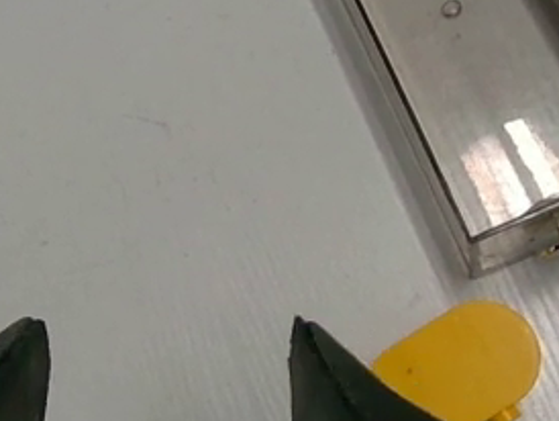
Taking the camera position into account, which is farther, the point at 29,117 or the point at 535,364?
the point at 29,117

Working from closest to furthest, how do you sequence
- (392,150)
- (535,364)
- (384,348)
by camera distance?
(535,364), (384,348), (392,150)

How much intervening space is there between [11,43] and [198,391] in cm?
20.7

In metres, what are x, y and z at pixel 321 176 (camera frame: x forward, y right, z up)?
(0.348, 0.017, 0.014)

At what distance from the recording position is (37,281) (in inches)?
14.42

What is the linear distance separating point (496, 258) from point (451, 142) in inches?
2.37

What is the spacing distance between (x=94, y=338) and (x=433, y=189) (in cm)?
16.0

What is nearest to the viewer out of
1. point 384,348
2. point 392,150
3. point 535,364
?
point 535,364

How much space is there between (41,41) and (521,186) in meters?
0.242

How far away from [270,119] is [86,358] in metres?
0.135

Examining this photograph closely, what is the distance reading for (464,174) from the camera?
13.13 inches

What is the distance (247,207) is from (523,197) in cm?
11.3

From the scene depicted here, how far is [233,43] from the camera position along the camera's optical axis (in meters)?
0.376

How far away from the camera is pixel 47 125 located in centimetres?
38.9

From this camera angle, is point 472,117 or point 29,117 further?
point 29,117

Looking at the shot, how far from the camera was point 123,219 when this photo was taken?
1.196ft

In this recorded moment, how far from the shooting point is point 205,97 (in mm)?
372

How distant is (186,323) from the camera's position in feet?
1.126

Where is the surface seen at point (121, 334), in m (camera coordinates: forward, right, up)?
(0.349, -0.071, -0.055)

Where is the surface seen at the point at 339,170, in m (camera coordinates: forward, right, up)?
(0.347, 0.025, 0.017)

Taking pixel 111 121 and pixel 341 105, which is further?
pixel 111 121

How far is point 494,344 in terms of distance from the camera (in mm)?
283

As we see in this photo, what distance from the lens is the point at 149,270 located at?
1.162ft
